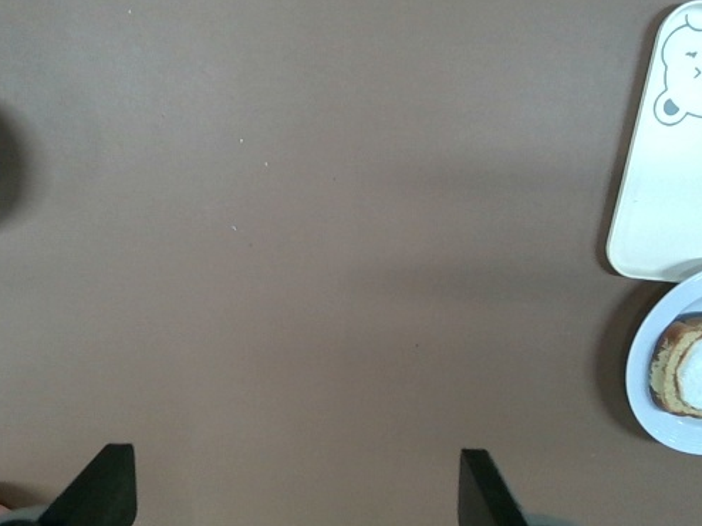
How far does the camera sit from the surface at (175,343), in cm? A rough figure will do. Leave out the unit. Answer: 57
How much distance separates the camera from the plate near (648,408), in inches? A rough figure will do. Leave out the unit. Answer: 23
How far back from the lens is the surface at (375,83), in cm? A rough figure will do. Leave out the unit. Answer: 52
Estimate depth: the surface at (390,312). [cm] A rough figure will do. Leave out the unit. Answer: 58
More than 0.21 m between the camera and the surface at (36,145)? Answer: Yes
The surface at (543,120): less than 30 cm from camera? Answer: No
